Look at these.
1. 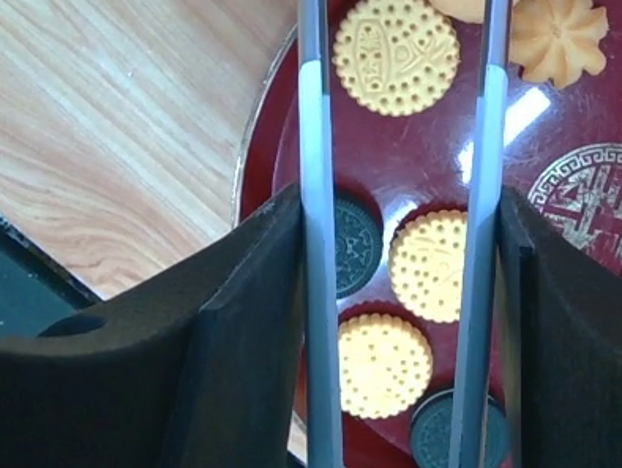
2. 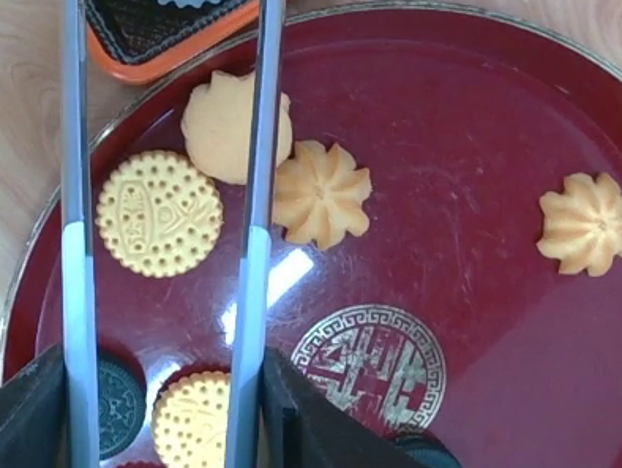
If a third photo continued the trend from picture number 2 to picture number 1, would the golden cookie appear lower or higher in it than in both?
higher
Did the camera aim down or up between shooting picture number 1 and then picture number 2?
up
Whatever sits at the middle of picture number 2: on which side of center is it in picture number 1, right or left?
right
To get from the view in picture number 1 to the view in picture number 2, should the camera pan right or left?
right
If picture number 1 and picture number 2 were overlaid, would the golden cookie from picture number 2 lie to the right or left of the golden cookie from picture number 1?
left
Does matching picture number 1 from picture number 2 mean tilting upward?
no
